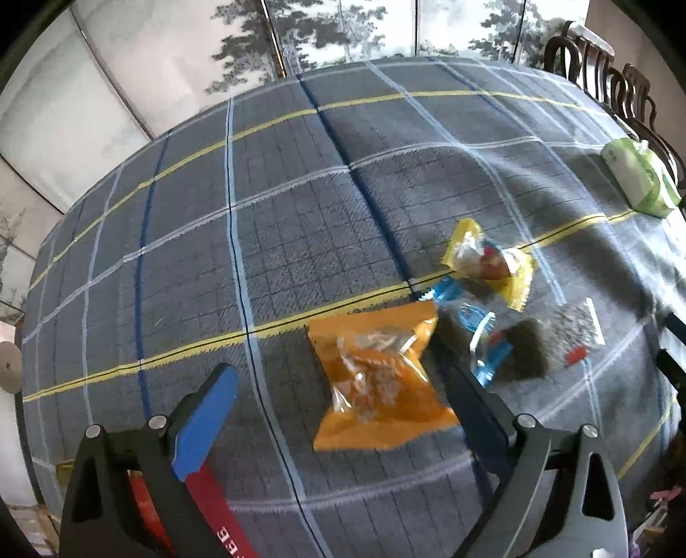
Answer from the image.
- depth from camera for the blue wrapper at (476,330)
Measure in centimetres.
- roughly 12.1 centimetres
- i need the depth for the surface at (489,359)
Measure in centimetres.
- roughly 12.0 centimetres
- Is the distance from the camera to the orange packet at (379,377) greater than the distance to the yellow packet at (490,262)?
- no
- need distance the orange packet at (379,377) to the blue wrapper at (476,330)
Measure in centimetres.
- roughly 5.6 centimetres
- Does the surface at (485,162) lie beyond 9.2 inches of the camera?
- no
